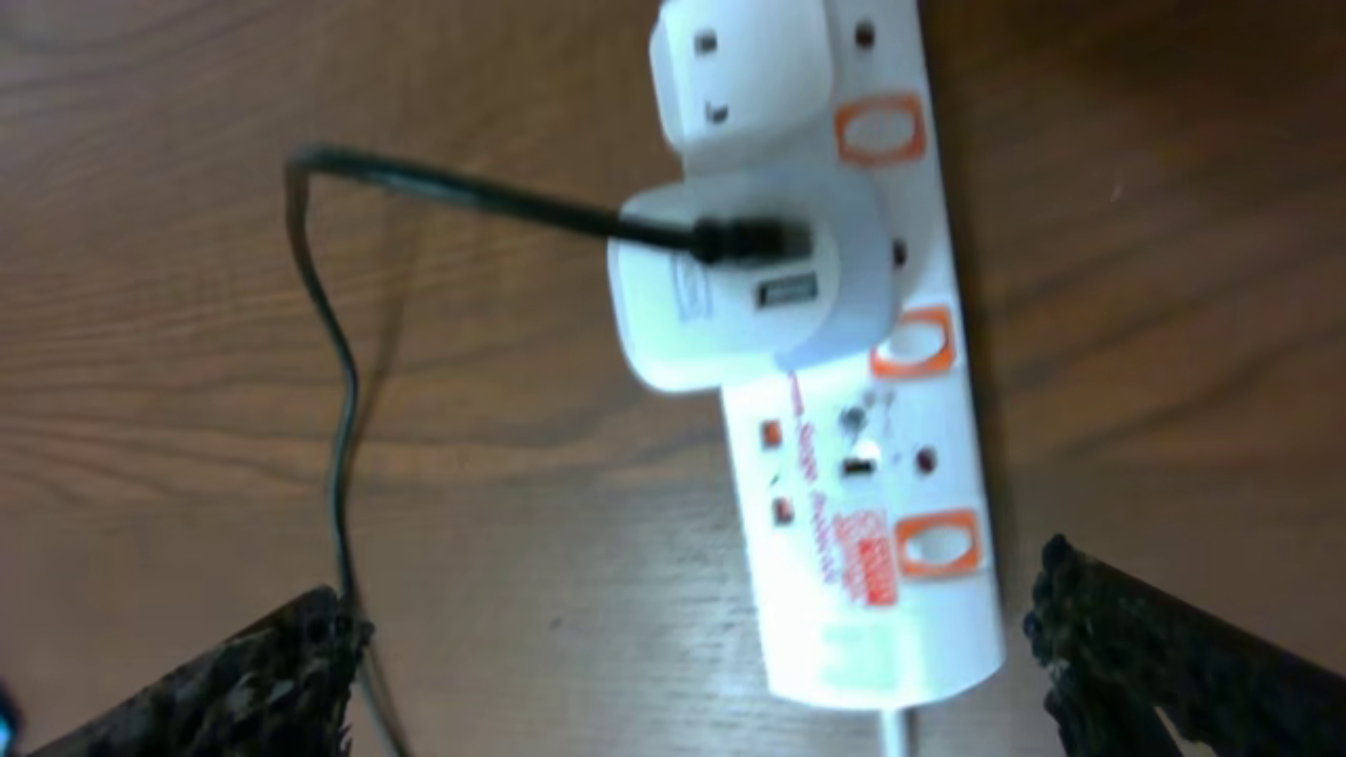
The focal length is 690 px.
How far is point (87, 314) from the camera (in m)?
0.341
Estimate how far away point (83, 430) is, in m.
0.356
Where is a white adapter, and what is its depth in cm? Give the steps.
Pixel: (722, 324)
Edges: (615, 300), (889, 246)
Size in the image = sqrt((889 - 615)^2 + (300 - 246)^2) = 279 px
Actual size ≈ 6.5 cm
Depth = focal length * actual size / size in the image = 690 * 6.5 / 279 = 16.1 cm
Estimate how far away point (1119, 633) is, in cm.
7.4
